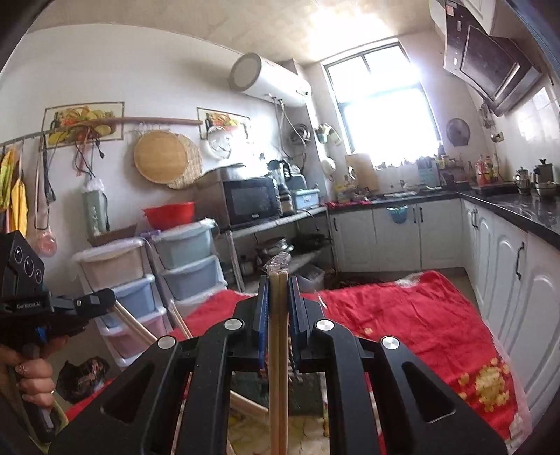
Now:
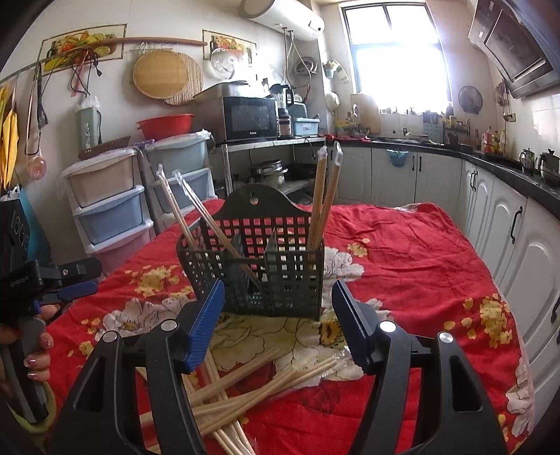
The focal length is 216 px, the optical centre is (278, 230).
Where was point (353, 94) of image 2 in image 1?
[347, 155]
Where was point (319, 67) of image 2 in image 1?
[312, 133]
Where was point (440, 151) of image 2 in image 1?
[438, 196]
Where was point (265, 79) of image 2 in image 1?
[262, 154]
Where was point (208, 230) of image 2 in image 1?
hidden
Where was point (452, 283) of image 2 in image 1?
[451, 360]
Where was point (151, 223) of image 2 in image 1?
[164, 310]
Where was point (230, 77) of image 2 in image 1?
[228, 156]
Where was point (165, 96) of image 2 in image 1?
[167, 181]
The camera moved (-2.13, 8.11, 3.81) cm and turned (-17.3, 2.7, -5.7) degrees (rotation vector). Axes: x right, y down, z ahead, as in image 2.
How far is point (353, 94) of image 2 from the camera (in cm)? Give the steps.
In image 1: (347, 155)
Lens distortion: too large to triangulate
Depth by eye: about 191.8 cm
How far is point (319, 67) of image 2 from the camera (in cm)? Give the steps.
In image 1: (312, 133)
Lens distortion: too large to triangulate
Depth by eye: about 174.7 cm
